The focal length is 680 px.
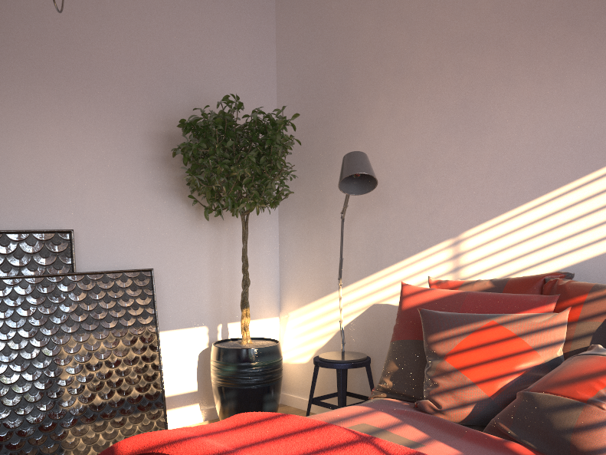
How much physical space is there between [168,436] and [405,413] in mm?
924

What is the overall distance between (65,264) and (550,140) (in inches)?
101

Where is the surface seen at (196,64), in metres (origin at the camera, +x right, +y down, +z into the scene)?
(-0.66, -1.00, 4.33)

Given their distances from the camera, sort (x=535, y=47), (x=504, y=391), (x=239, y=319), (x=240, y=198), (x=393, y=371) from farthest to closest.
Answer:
1. (x=239, y=319)
2. (x=240, y=198)
3. (x=535, y=47)
4. (x=393, y=371)
5. (x=504, y=391)

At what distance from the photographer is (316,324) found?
14.6 ft

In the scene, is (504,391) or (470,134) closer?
(504,391)

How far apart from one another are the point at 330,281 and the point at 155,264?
110 cm

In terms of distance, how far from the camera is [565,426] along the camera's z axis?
77.6 inches

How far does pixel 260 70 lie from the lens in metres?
4.66

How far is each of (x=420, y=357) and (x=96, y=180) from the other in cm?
212

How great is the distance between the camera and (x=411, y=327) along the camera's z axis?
300 cm

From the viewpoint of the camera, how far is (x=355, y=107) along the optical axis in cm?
418

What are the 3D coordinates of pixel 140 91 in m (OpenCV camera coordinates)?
(-0.95, -0.79, 4.08)

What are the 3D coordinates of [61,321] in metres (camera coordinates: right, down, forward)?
(-1.26, 0.49, 3.54)

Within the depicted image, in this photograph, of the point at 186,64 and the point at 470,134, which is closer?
the point at 470,134

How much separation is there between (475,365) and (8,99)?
8.78ft

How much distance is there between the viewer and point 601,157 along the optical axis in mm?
3026

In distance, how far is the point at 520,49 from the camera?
11.0 ft

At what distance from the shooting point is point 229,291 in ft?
14.7

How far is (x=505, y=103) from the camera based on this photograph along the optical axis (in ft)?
11.2

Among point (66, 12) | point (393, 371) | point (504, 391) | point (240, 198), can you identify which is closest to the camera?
point (504, 391)

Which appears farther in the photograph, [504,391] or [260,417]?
[504,391]

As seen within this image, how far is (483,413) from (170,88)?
2.76 meters
